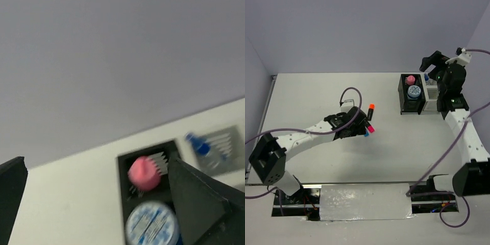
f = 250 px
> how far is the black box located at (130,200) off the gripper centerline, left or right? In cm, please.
4.2 cm to the right
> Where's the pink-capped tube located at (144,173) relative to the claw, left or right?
right
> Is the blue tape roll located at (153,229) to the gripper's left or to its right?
right
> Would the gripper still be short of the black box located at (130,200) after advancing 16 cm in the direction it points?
no
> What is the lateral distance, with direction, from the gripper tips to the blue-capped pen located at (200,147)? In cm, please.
15.0 cm to the right
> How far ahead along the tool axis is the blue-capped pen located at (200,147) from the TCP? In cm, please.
14.6 cm
